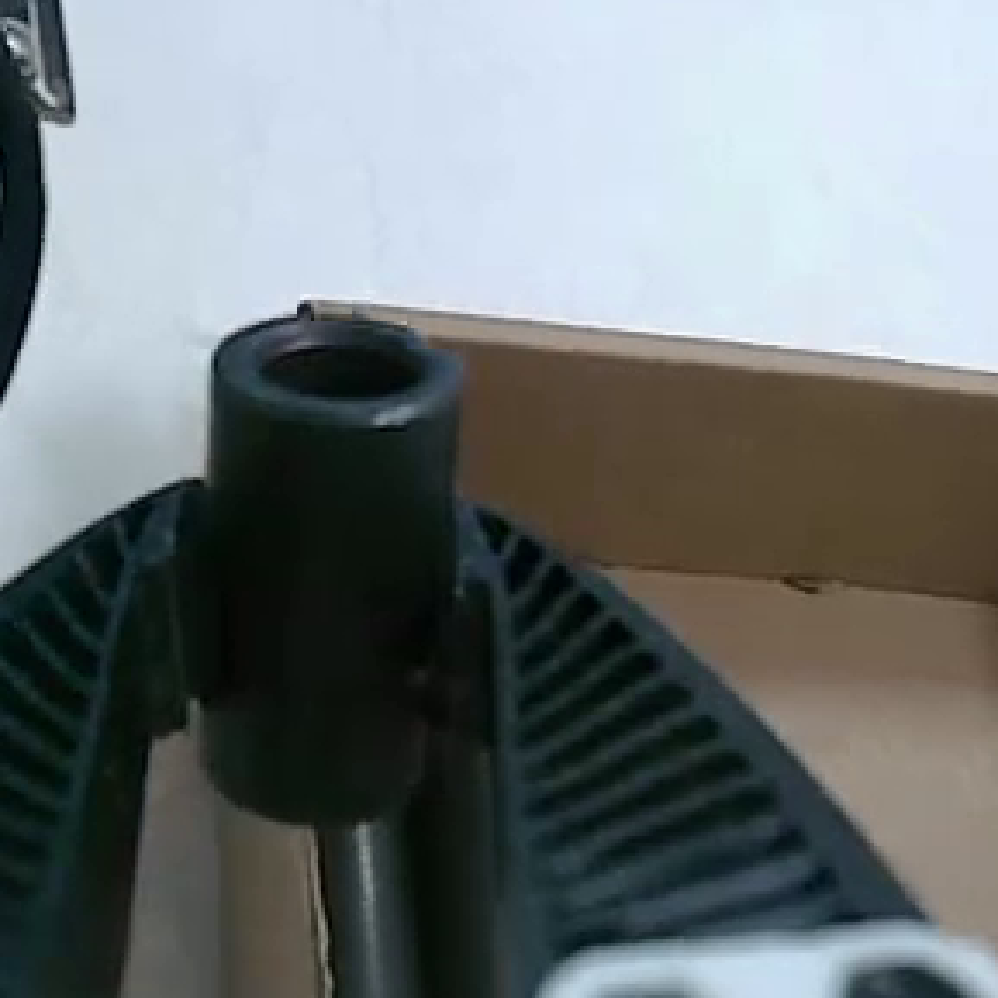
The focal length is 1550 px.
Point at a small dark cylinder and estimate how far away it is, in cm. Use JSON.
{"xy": [319, 578], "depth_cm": 12.4}
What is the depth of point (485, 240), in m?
0.30
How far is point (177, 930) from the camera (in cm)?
19.8
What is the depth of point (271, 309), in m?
0.27
